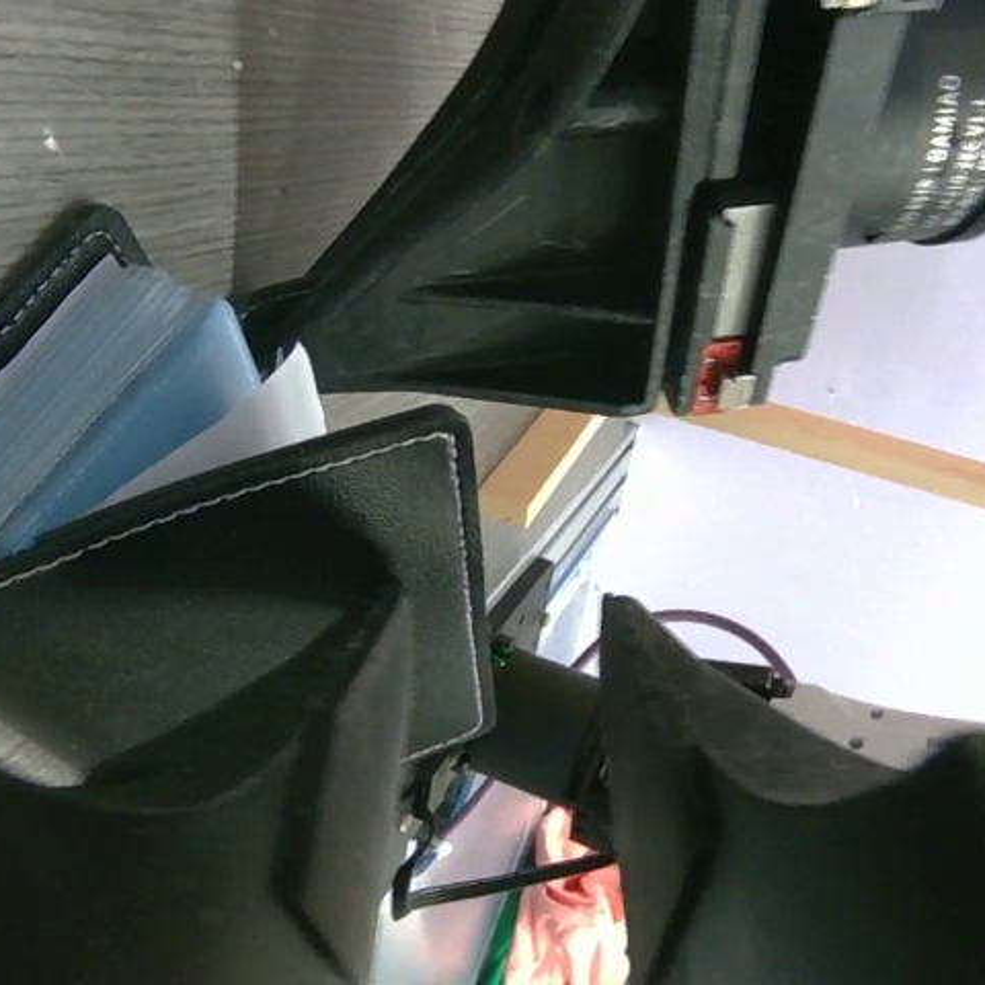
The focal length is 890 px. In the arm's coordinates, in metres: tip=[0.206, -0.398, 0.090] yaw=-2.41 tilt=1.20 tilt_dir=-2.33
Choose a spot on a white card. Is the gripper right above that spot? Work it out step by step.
White card: pixel (261, 419)
Where the gripper would land: (138, 489)
Offset right in the image ~ 0.001 m
Offset up in the image ~ 0.027 m
Image right, in the arm's axes = (cos(yaw), sin(yaw)) = (cos(-2.41), sin(-2.41)) = (-0.744, -0.668)
Image up, in the arm's axes = (-sin(yaw), cos(yaw)) = (0.668, -0.744)
Move = offset right * image right + offset up * image up = 0.001 * (-0.744, -0.668) + 0.027 * (0.668, -0.744) = (0.017, -0.021) m
New position = tip + move = (0.206, -0.398) + (0.017, -0.021) = (0.223, -0.419) m
Length of the move = sqrt(0.017**2 + (-0.021)**2) = 0.027 m
Lined up (within 0.02 m)? 0.027 >= 0.02, so no
